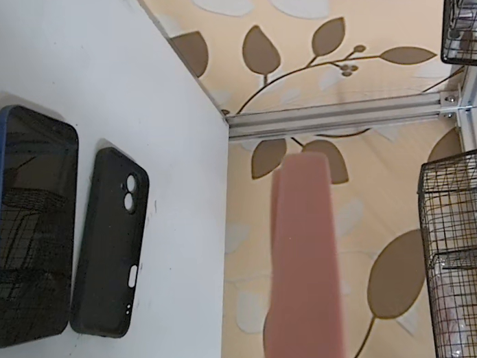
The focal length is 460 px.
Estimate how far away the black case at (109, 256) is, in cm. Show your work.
Actual span ≈ 15.5 cm
Endpoints: (97, 335), (125, 154)
Span in the image = sqrt((125 - 97)^2 + (335 - 154)^2) = 183 px
Distance from the camera = focal length * actual span / span in the image = 460 * 15.5 / 183 = 39.0 cm
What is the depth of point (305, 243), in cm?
8.2
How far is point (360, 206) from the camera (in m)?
0.777
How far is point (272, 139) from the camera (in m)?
0.845
